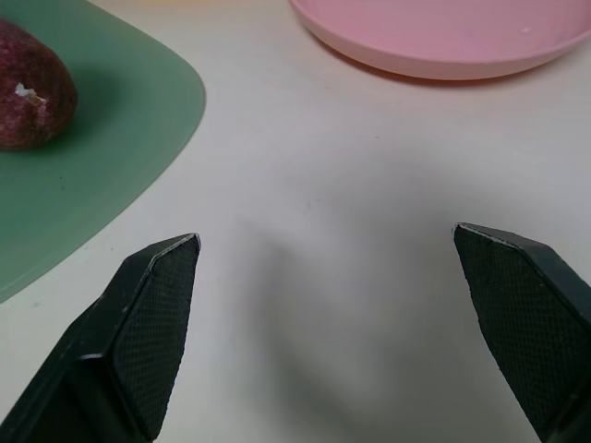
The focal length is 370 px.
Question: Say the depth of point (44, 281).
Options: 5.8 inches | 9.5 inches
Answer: 5.8 inches

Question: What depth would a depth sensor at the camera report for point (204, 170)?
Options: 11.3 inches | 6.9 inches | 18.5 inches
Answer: 6.9 inches

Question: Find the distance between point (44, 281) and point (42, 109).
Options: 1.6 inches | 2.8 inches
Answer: 2.8 inches

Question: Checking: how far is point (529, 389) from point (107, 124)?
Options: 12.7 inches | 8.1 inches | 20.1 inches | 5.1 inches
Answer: 8.1 inches

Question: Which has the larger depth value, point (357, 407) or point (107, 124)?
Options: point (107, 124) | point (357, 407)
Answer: point (107, 124)

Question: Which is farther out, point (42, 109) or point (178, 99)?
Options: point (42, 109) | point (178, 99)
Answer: point (178, 99)

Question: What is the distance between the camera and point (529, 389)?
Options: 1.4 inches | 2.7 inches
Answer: 2.7 inches

